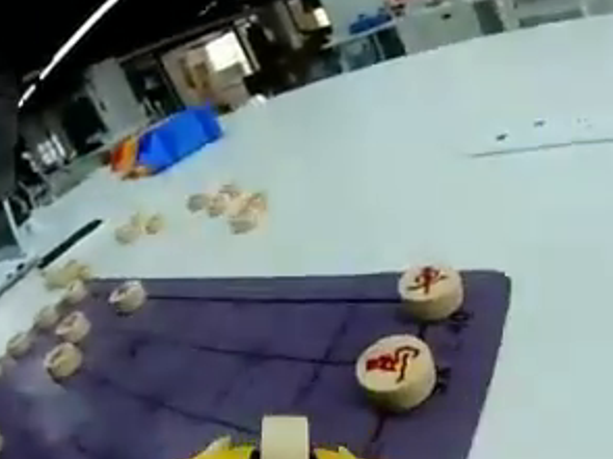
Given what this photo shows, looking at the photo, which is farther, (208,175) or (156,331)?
(208,175)

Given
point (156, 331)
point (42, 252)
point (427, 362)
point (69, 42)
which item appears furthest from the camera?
point (69, 42)

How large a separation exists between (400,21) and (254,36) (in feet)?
9.354

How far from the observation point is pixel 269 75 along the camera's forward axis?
204.46 inches

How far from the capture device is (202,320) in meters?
0.243

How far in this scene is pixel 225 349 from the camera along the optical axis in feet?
0.684

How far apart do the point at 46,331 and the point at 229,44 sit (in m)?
5.490

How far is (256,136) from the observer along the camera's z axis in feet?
2.274

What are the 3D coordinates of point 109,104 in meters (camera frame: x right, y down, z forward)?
(-2.505, -1.625, 5.050)

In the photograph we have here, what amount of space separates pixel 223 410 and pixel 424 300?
3.71 inches

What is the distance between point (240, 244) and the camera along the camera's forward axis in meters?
0.326

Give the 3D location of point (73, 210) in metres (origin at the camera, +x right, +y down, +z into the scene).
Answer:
(-0.552, -0.049, 0.938)

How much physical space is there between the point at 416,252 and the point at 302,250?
3.16 inches

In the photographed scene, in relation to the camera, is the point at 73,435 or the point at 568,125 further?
the point at 568,125

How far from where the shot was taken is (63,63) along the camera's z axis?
4.742 m

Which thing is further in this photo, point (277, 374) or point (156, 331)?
point (156, 331)

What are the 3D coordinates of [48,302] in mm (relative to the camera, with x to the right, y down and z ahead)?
(-273, 76, 403)

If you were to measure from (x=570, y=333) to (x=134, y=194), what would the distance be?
0.722m

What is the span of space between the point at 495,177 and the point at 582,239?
3.62 inches

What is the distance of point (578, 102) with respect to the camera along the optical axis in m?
0.301

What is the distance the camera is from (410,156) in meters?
0.342

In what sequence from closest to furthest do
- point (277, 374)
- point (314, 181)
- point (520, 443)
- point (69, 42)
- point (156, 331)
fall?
point (520, 443) → point (277, 374) → point (156, 331) → point (314, 181) → point (69, 42)

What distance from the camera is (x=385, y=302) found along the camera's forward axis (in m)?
0.195
